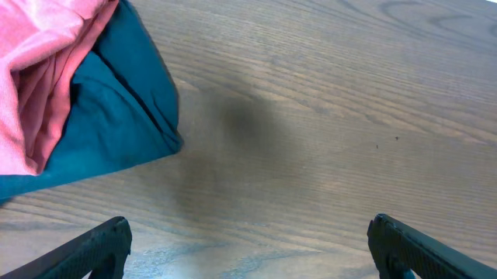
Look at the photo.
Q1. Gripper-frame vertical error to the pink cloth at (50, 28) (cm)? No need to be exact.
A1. up: 6 centimetres

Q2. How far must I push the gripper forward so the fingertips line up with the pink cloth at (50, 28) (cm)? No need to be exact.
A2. 18 centimetres

